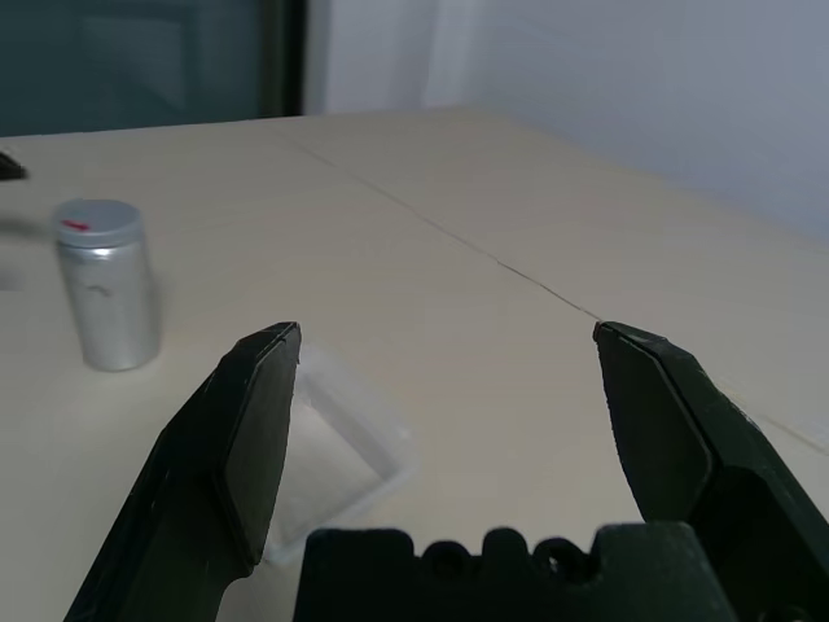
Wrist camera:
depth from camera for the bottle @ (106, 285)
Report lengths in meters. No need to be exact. 0.34 meters
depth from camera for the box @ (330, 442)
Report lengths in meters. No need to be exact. 0.36 meters
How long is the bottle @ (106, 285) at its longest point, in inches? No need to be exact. 5 inches
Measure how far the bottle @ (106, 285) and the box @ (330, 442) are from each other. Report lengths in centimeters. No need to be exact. 18 centimeters
